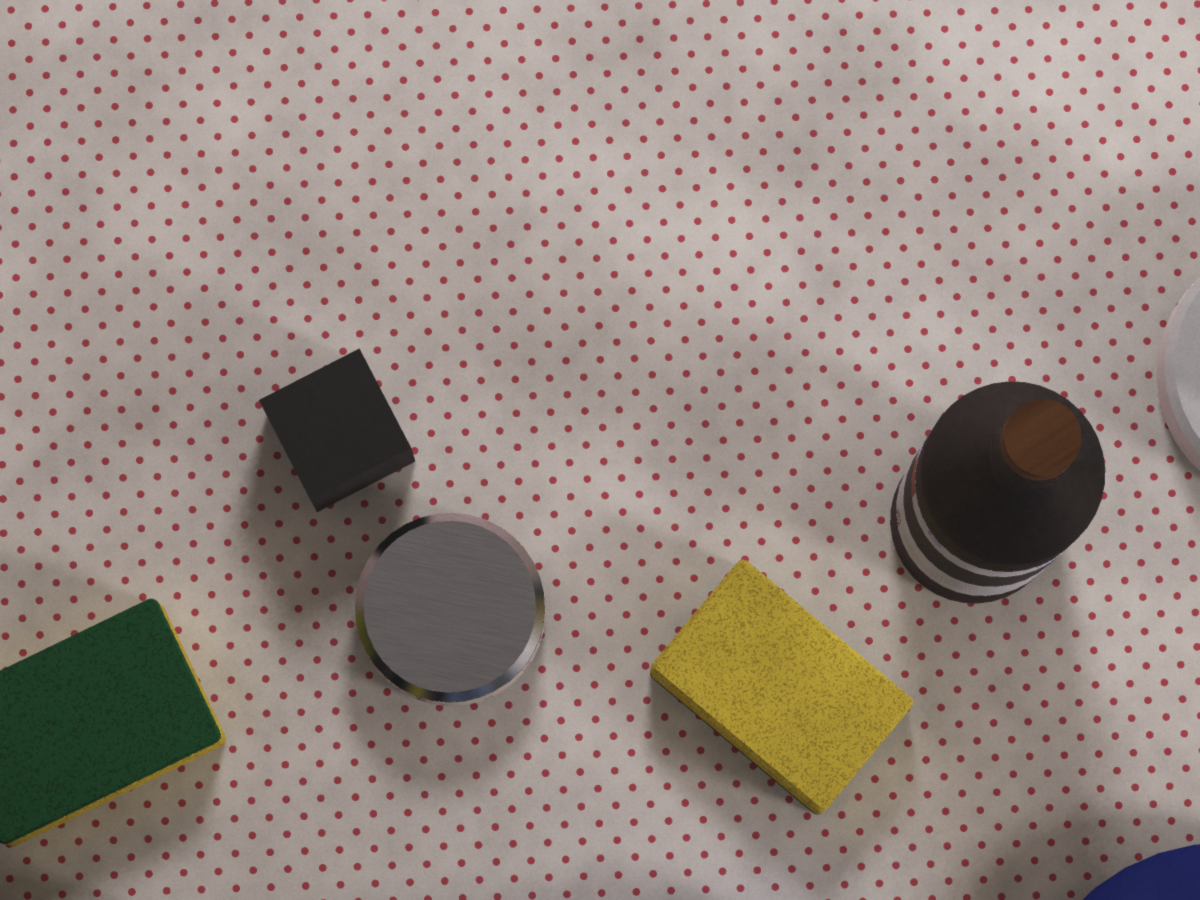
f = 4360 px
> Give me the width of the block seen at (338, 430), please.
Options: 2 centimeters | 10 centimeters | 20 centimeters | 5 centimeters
5 centimeters
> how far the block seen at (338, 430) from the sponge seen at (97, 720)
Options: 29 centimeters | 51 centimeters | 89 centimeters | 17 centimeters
17 centimeters
